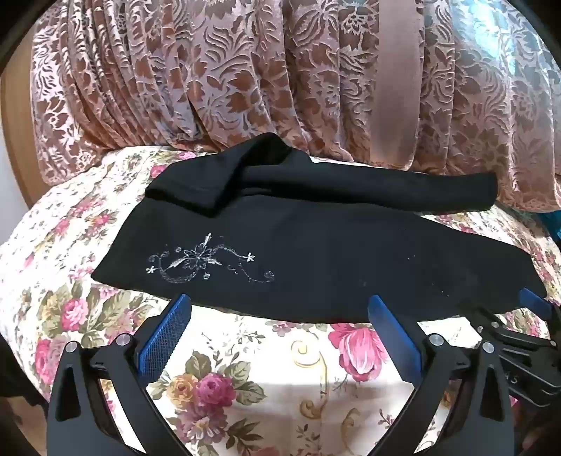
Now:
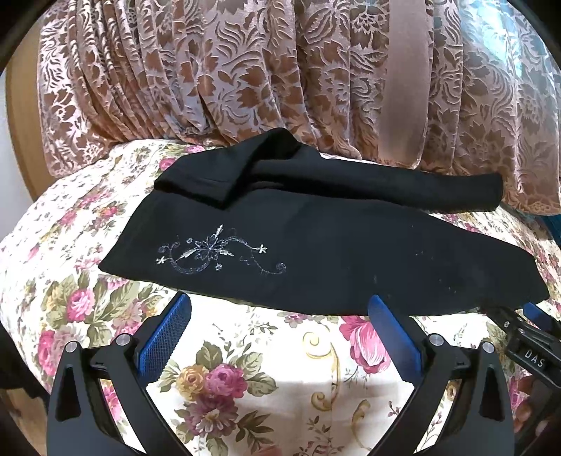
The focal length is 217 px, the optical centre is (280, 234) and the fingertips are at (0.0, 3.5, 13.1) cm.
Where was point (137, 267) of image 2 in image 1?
[128, 276]
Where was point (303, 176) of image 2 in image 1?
[292, 181]
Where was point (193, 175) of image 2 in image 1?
[183, 182]
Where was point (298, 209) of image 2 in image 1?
[286, 215]
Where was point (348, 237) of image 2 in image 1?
[337, 243]
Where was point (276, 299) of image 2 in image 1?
[264, 308]
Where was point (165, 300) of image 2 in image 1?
[155, 309]
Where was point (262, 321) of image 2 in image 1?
[250, 330]
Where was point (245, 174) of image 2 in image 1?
[234, 180]
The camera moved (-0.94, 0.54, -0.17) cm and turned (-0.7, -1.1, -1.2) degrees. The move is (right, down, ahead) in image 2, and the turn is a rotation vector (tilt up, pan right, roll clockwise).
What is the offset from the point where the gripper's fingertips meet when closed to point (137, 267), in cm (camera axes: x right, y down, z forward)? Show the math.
In image 1: (128, 276)
Lens distortion: too large to triangulate
Estimated depth ≈ 22.1 cm
Right of the camera ≈ -17.5 cm
Down from the camera ≈ 4.0 cm
Offset = (right, down, depth) - fingertips = (-17.5, 4.0, 22.1) - (0.0, 3.5, 13.1) = (-17.5, 0.5, 9.0) cm
Between the fingers? no
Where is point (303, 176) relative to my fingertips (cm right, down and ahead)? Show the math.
In image 1: (292, 181)
Lens distortion: small
Without the rotation = (292, 181) rotated by (0.7, 1.1, 1.2) degrees = (297, 178)
Disparity in x = 297 - 303 = -6 px, too small to triangulate
Estimated depth ≈ 32.3 cm
Right of the camera ≈ 3.6 cm
Down from the camera ≈ -9.0 cm
Offset = (right, down, depth) - fingertips = (3.6, -9.0, 32.3) - (0.0, 3.5, 13.1) = (3.6, -12.5, 19.2) cm
Between the fingers? no
